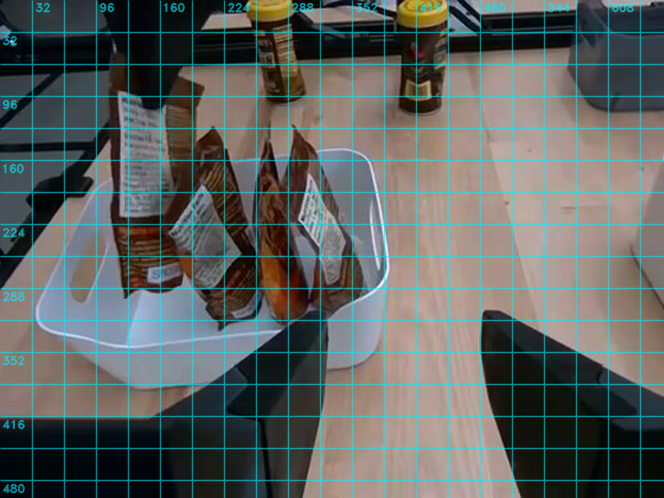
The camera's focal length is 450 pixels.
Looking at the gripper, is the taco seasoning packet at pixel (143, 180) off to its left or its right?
left
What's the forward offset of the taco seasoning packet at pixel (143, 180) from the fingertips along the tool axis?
about 13.7 cm
